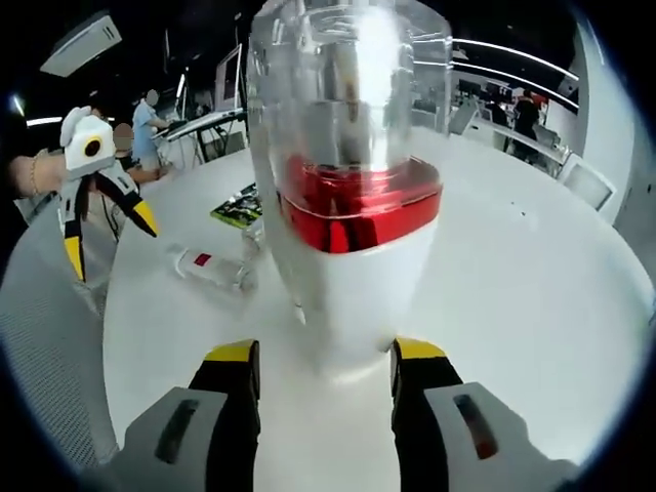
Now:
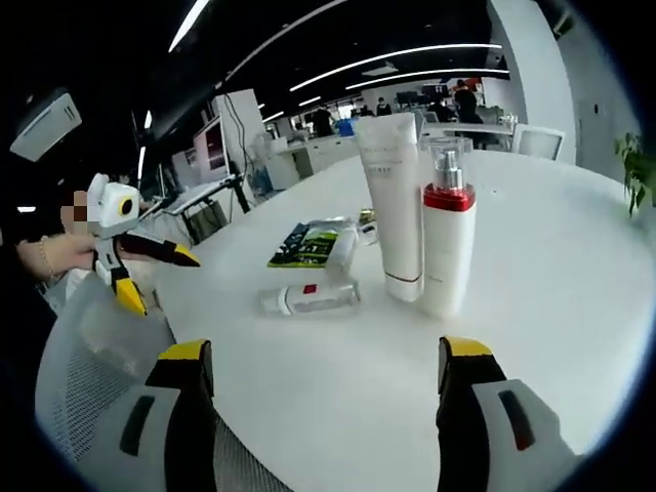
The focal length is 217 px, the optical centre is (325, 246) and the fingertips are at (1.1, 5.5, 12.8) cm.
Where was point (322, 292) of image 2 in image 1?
[208, 269]
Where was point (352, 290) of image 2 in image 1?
[239, 278]
